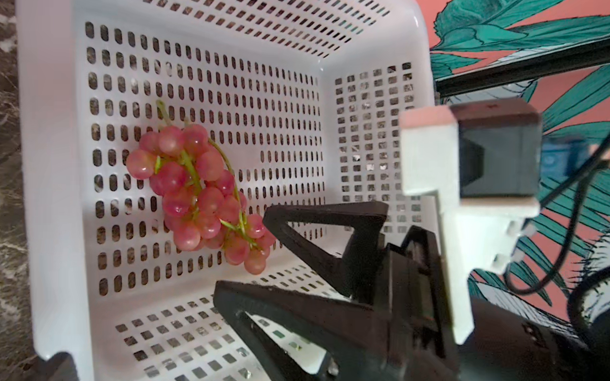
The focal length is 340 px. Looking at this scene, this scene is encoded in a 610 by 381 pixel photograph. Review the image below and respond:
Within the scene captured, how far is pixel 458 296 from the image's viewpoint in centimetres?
16.4

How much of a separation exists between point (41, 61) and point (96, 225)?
127 mm

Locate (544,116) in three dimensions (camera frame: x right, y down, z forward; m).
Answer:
(0.412, -0.125, 0.691)

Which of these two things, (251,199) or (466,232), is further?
(251,199)

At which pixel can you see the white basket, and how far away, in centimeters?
[47, 148], 9.9 centimeters

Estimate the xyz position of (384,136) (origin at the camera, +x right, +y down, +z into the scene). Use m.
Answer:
(0.081, -0.056, 0.388)

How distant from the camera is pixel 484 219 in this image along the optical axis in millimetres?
155

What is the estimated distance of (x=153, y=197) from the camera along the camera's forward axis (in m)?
0.232

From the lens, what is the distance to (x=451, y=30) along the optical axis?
0.555 meters

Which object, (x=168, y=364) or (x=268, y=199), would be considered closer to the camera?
(x=168, y=364)

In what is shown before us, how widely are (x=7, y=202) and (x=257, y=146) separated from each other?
0.201 meters

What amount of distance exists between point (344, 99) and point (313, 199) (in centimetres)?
11.3

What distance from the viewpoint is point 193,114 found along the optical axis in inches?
10.29

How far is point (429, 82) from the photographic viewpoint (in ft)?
1.200

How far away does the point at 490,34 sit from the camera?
0.580 meters

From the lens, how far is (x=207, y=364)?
0.602ft

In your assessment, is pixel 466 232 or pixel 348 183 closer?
pixel 466 232

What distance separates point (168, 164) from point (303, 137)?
0.617 feet
